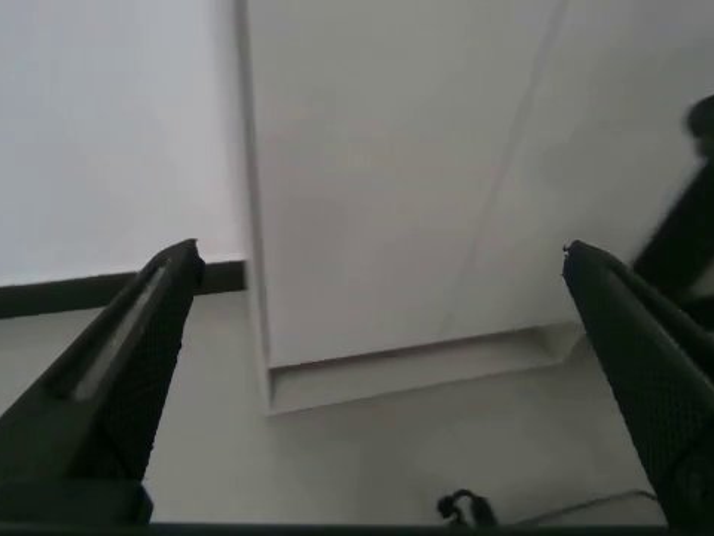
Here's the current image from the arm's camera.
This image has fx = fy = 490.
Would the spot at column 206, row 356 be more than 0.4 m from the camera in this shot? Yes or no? Yes.
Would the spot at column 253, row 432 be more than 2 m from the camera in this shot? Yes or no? No.
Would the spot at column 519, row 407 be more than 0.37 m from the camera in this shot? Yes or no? Yes.
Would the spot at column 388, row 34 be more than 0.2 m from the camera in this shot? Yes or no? Yes.
